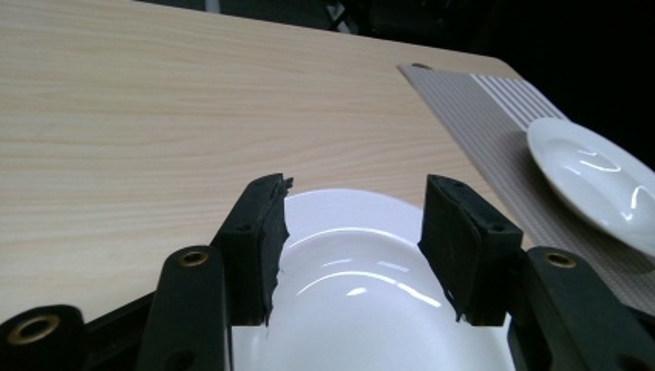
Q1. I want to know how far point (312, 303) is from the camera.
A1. 0.201 m

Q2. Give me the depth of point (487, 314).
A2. 0.078 m

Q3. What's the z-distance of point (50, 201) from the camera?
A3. 0.208 m

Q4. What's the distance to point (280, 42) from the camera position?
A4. 0.426 m

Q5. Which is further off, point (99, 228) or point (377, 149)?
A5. Point (377, 149)

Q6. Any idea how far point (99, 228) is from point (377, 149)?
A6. 0.246 m

